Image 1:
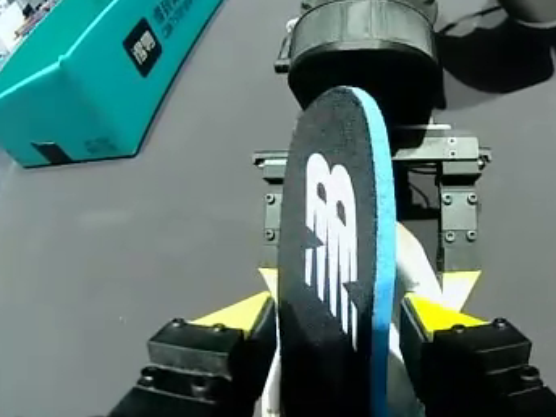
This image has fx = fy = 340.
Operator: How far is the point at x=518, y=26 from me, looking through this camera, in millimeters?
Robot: 291
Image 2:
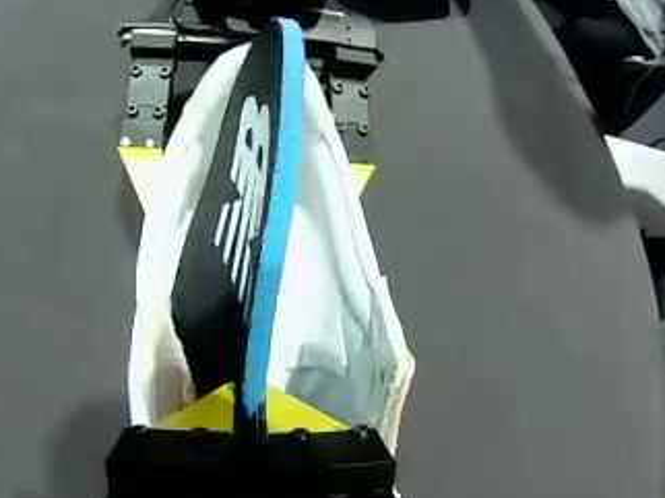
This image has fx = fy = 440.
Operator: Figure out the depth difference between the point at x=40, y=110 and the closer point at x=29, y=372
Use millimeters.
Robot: 51
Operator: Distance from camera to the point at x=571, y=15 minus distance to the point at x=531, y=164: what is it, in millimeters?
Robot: 997
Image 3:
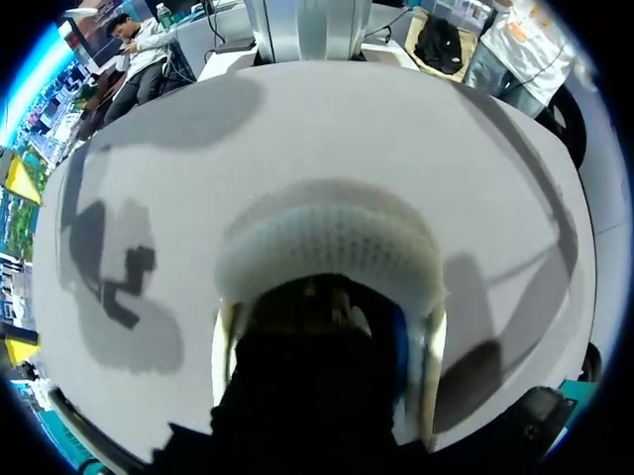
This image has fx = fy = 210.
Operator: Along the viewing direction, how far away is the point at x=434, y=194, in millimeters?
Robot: 160
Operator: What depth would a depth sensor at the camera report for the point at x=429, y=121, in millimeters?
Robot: 179
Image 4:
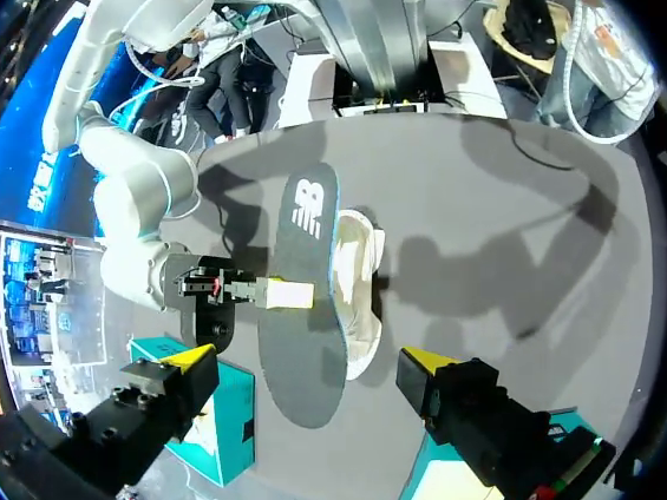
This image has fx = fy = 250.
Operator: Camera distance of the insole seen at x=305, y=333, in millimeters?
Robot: 214
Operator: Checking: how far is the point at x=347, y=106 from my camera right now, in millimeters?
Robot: 839
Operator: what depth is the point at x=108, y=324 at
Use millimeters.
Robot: 2308
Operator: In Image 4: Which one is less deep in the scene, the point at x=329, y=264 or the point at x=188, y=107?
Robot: point at x=329, y=264
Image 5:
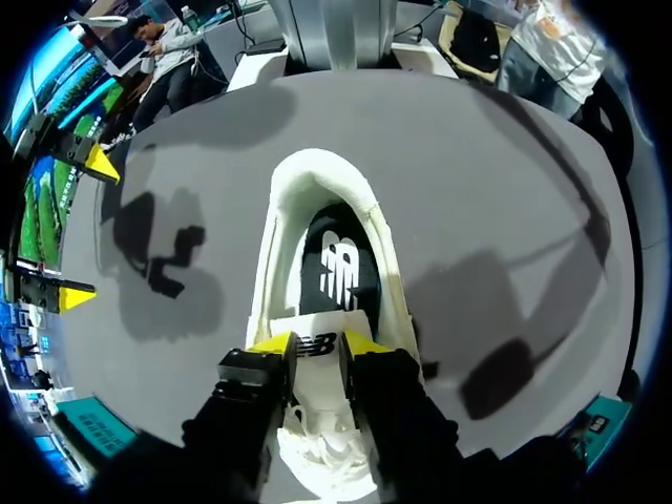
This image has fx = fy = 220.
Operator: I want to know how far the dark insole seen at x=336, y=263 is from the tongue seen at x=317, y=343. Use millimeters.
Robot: 62
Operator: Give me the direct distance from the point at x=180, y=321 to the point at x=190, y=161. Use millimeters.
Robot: 212
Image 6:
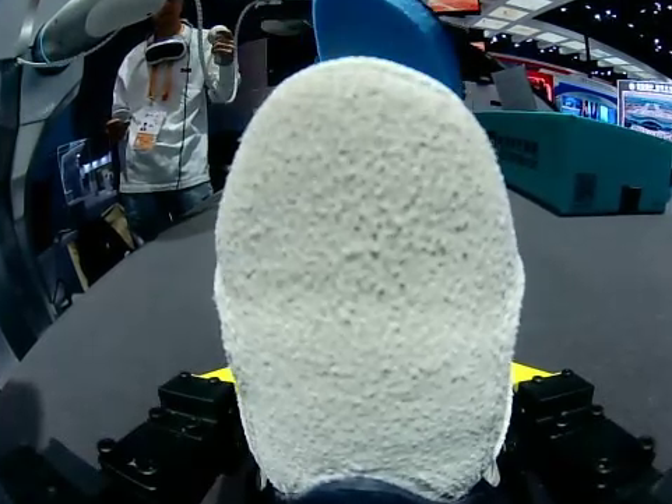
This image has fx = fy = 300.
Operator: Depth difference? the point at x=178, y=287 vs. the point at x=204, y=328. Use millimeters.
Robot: 62
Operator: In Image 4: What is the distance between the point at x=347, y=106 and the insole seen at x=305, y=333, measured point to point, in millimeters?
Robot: 884
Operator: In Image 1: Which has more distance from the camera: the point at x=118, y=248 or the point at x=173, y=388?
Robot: point at x=118, y=248
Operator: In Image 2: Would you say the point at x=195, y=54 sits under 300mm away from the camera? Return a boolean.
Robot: true
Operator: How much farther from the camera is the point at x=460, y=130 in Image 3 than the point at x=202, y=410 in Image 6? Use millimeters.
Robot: 112
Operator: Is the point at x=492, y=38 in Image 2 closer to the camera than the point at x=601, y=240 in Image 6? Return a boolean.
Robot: false
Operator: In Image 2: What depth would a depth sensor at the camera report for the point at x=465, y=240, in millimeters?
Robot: 273
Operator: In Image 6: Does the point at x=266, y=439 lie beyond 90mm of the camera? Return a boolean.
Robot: false
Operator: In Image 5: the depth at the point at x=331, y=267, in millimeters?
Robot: 159
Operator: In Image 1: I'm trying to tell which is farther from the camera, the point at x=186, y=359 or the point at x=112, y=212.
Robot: point at x=112, y=212
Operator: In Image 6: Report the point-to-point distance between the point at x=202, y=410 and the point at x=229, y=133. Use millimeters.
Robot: 2728
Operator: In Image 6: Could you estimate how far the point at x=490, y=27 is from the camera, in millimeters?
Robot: 4391
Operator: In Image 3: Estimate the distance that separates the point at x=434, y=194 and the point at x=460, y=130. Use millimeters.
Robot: 114
